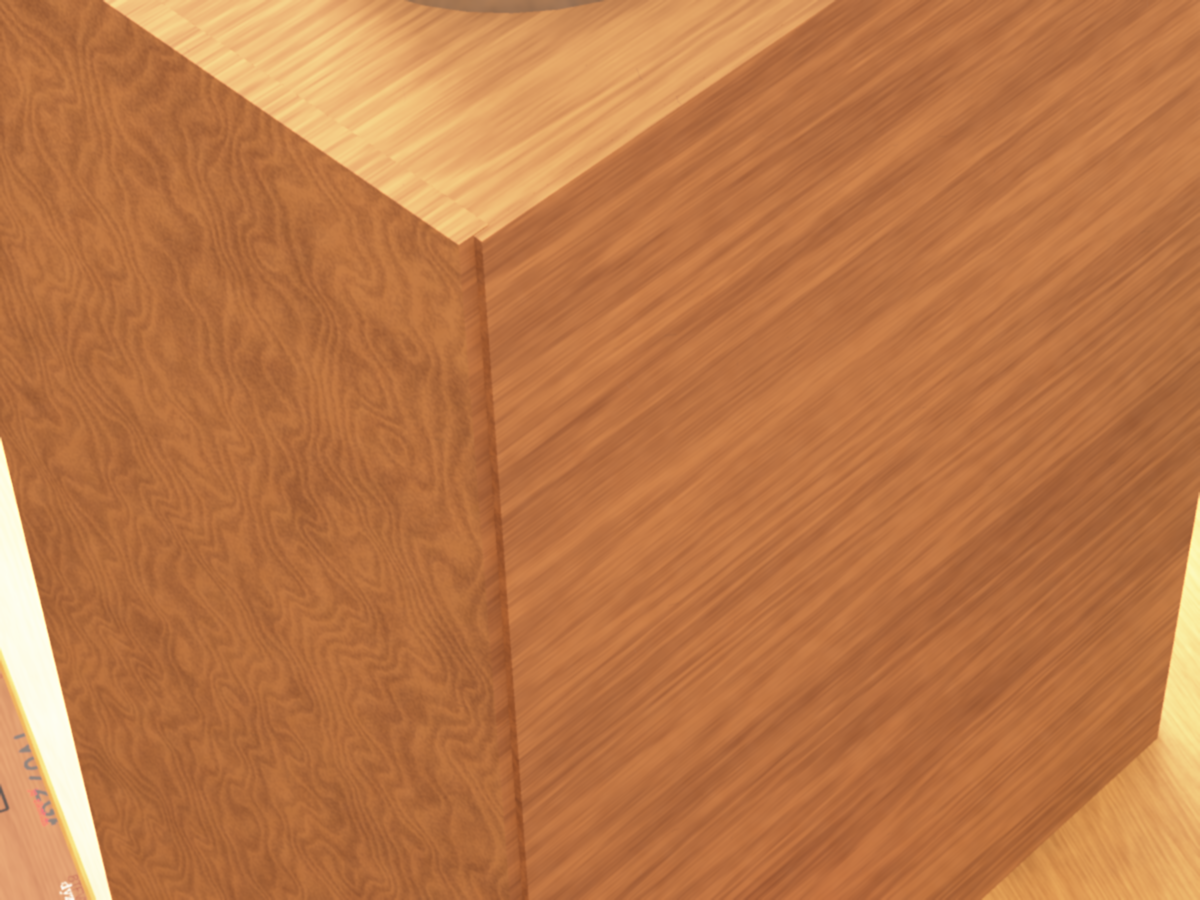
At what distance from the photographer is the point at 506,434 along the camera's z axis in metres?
0.964

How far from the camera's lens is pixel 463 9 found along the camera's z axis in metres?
0.973

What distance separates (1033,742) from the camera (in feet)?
4.696

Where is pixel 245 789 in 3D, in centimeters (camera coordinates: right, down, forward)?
(-14.6, 14.0, 128.0)

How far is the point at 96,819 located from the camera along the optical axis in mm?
1450

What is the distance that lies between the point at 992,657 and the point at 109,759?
1.297 ft

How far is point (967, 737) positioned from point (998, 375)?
23.0cm

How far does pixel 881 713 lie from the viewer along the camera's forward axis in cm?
128.7

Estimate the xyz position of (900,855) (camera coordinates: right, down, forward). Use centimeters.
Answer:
(13.4, 18.1, 138.4)

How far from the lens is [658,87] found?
3.103 feet

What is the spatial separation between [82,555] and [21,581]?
386 mm

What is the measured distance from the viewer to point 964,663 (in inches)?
52.11

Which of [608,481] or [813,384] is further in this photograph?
[813,384]

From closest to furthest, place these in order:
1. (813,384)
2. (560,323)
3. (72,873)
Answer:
(560,323), (813,384), (72,873)

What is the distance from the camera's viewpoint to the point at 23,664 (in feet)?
5.263

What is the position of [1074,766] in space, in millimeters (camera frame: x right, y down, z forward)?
(228, 152, 1487)

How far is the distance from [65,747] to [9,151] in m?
0.536

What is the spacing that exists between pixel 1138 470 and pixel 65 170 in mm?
516

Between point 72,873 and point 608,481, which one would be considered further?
point 72,873

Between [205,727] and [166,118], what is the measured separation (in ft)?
1.173

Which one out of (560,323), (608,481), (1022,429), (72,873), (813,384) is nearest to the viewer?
(560,323)

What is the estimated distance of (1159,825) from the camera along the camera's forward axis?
1.516 metres
